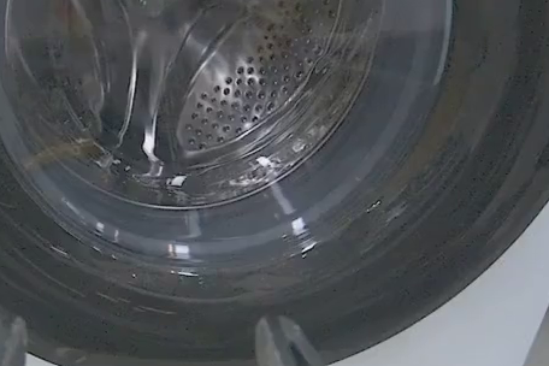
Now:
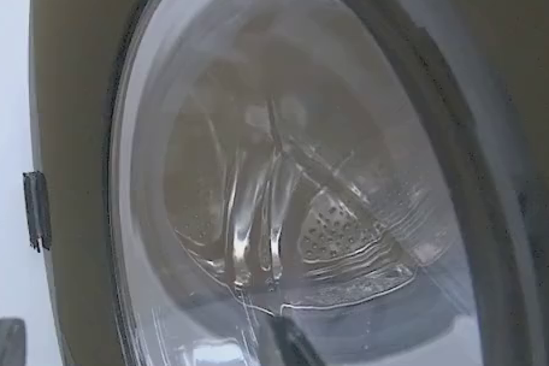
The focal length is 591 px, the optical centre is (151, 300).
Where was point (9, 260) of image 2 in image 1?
out of view
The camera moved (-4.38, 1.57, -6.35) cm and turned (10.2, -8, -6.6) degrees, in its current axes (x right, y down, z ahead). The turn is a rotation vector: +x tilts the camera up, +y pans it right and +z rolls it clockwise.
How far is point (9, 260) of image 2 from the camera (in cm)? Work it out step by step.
In image 1: out of view, so can't triangulate
Estimated depth ≈ 51.5 cm
